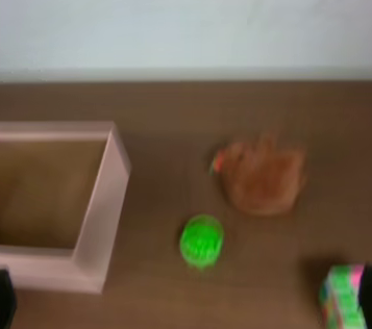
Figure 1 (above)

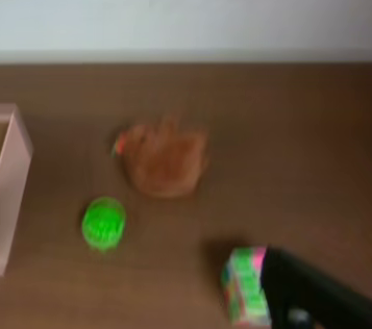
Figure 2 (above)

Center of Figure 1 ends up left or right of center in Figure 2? left
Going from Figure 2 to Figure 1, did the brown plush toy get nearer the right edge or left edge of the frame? right edge
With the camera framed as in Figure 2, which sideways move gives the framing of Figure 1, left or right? left
